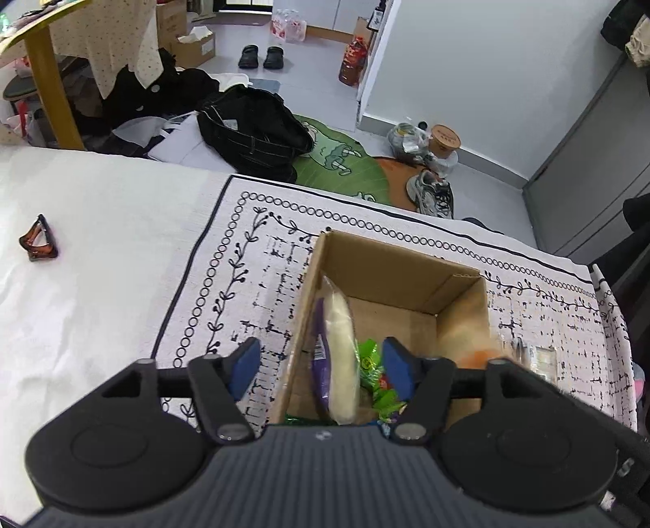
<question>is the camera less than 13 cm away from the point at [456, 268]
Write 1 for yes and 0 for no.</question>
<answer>0</answer>
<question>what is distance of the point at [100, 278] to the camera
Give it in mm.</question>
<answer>~275 mm</answer>
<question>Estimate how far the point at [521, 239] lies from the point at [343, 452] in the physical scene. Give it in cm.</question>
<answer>~137.2 cm</answer>
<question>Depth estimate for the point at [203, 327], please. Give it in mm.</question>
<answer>~276 mm</answer>
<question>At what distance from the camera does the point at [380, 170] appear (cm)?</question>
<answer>~108.1 cm</answer>
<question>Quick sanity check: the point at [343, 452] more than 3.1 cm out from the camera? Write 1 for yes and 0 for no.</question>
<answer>1</answer>
